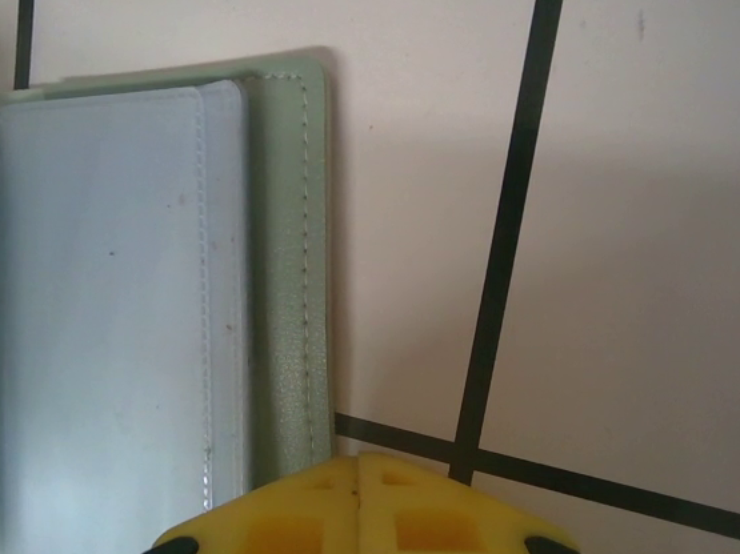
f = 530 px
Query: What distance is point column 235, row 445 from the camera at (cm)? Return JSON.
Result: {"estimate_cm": 9.1}
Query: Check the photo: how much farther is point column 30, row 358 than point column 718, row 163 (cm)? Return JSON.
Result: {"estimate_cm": 2.4}
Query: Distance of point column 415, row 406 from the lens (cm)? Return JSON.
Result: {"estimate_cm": 9.0}
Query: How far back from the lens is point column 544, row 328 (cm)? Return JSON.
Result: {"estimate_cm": 8.4}
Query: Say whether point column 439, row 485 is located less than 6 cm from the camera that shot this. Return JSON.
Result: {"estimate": false}
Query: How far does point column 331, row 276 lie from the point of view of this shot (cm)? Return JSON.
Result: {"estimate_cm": 9.1}
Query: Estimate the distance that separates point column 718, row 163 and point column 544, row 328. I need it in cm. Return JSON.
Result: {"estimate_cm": 3.3}
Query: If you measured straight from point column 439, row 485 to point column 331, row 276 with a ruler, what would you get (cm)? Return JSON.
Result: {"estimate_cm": 3.8}
